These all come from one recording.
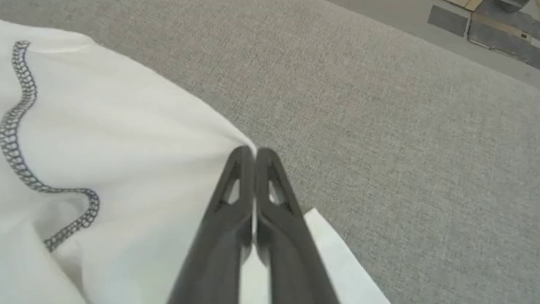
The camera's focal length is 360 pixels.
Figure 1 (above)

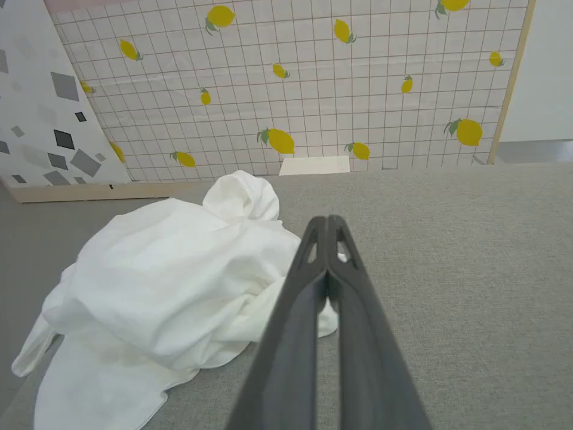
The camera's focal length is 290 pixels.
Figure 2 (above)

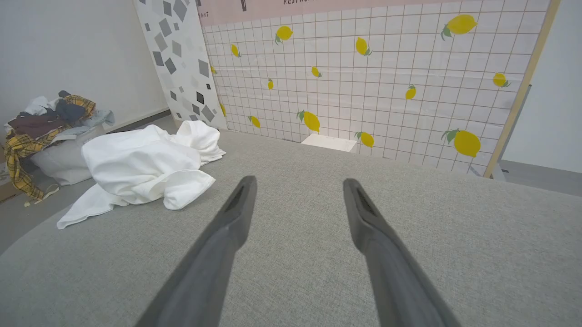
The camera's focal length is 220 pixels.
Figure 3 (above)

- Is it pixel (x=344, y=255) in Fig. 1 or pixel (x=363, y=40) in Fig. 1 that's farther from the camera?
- pixel (x=363, y=40) in Fig. 1
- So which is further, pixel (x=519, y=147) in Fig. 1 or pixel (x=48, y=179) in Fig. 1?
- pixel (x=519, y=147) in Fig. 1
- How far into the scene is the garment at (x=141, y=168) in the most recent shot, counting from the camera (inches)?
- 12.6 inches
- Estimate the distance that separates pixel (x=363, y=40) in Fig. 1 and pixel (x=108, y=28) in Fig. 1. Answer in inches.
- 6.2 inches
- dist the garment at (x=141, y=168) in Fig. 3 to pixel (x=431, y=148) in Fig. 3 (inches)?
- 34.8 inches
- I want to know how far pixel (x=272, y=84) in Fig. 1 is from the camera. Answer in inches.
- 8.0 inches
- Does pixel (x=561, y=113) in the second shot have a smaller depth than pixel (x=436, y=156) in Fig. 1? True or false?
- false
